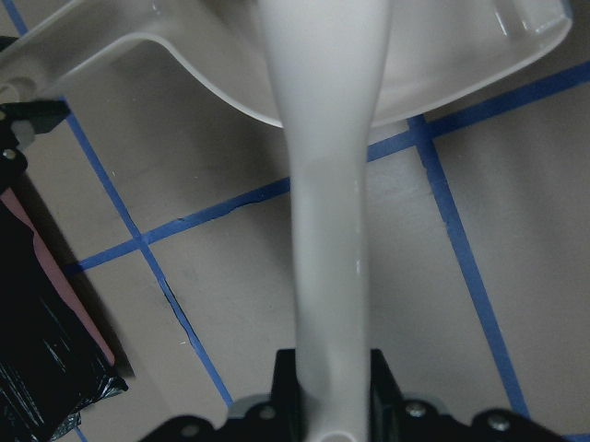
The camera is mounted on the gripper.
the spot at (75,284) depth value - 40.3 cm
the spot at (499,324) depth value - 27.9 cm
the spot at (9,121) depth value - 18.5 cm
